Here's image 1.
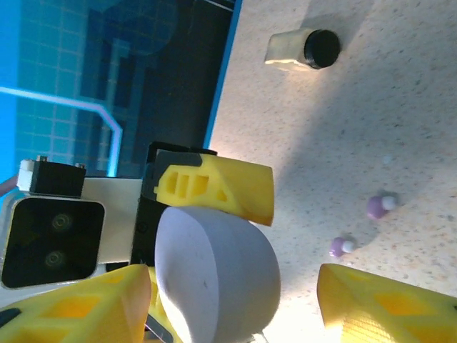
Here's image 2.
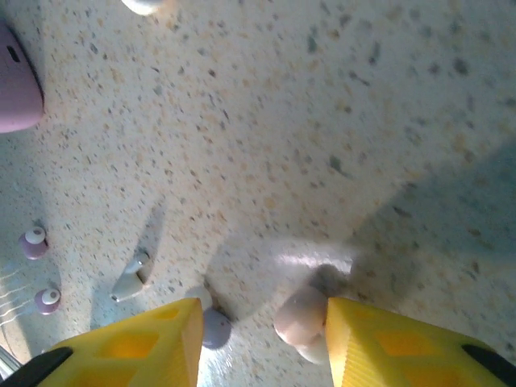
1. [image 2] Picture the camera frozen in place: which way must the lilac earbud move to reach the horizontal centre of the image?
Right.
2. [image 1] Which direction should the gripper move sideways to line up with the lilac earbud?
Right.
